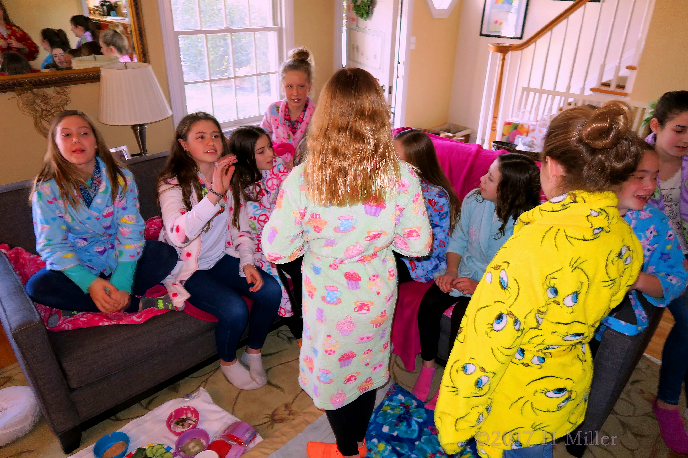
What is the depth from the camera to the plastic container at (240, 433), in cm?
173.8
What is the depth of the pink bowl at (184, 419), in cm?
179.7
